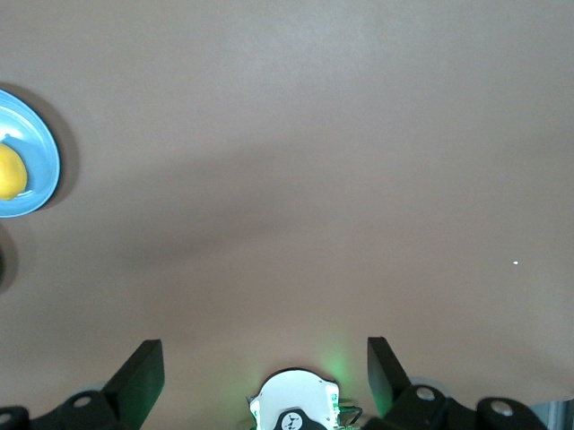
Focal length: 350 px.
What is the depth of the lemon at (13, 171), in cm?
51.4
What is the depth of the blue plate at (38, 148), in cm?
53.7
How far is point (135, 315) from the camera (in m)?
0.642
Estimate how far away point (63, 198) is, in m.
0.561
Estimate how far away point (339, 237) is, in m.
0.613
